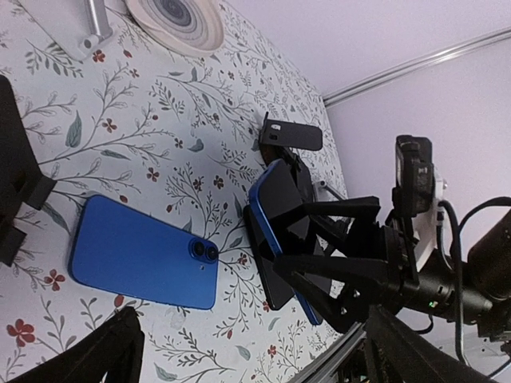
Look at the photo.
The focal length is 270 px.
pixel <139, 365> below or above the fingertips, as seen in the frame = below
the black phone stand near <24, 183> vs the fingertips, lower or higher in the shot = higher
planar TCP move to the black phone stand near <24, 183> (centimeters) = 15 left and 3 up
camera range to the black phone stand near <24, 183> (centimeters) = 13
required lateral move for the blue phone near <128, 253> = left
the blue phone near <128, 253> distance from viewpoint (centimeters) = 20
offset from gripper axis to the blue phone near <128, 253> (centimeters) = 10 left and 4 down
